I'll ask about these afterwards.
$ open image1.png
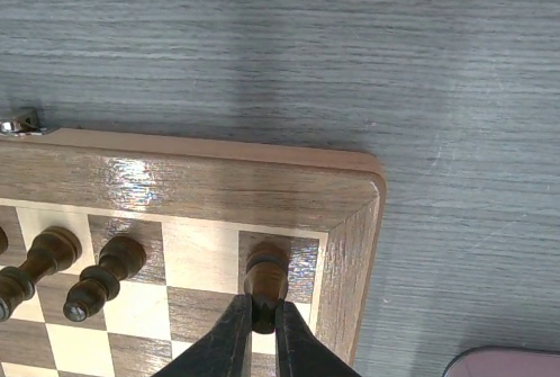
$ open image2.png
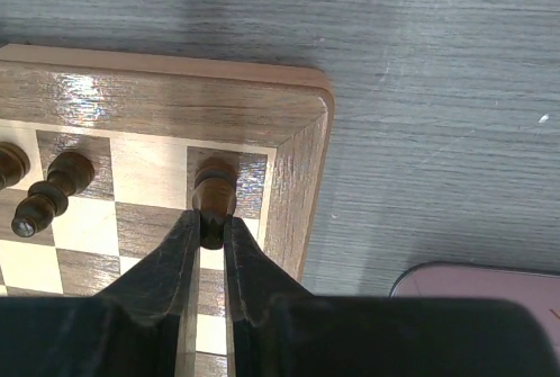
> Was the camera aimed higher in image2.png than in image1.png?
no
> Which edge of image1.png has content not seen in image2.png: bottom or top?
top
